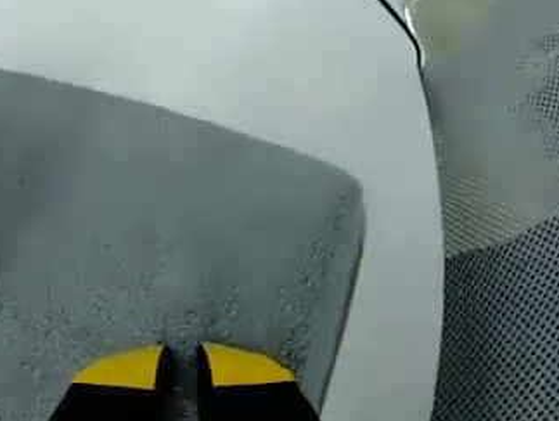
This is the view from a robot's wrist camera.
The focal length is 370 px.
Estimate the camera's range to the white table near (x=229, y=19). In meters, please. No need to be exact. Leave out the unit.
0.24
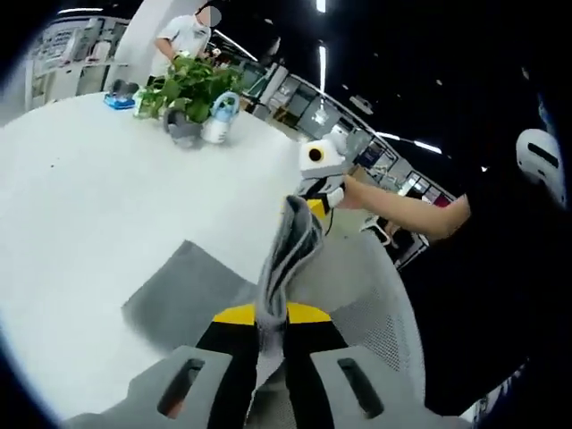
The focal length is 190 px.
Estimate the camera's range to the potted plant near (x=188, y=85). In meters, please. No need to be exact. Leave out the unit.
0.47
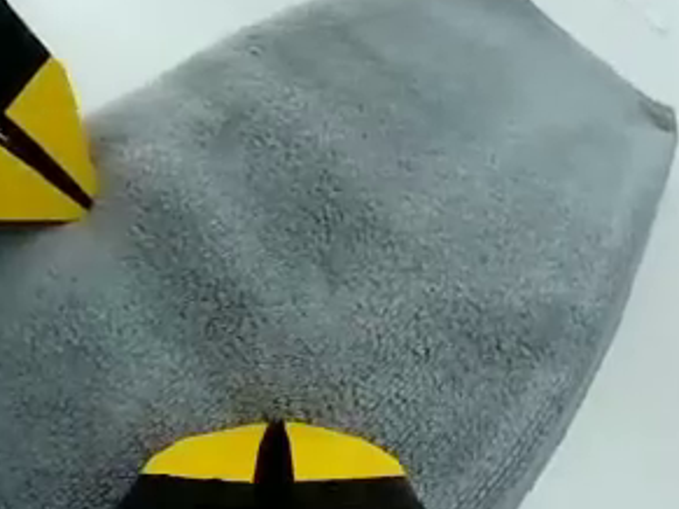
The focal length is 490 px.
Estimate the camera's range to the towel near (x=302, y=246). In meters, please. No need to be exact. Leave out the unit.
0.15
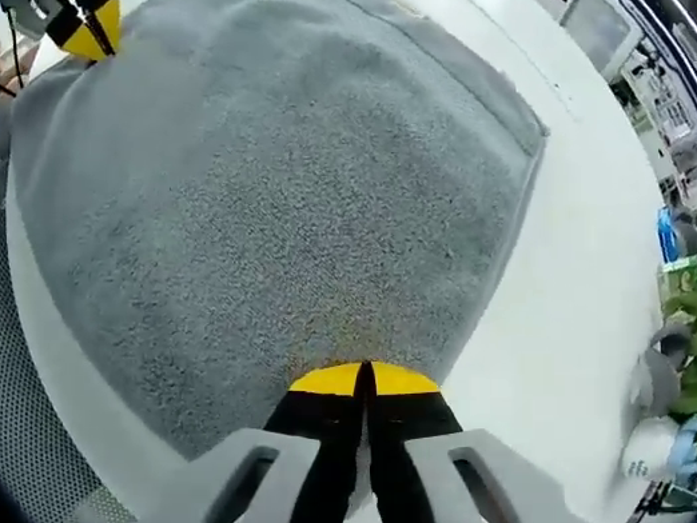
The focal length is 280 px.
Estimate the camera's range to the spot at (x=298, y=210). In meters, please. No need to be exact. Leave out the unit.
0.12
